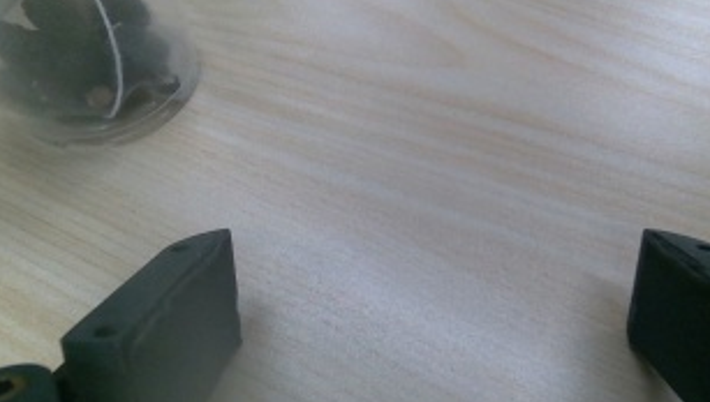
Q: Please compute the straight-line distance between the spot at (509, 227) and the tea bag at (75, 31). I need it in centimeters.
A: About 11.9cm apart.
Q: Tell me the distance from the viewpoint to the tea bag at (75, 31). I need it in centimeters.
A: Looks like 13.2cm.
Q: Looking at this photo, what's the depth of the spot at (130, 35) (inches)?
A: Its depth is about 5.5in.
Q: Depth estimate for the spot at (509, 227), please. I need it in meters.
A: Around 0.125m.
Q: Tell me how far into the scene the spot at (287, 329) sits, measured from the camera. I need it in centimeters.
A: Looks like 11.7cm.
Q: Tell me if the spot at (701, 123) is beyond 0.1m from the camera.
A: Yes.
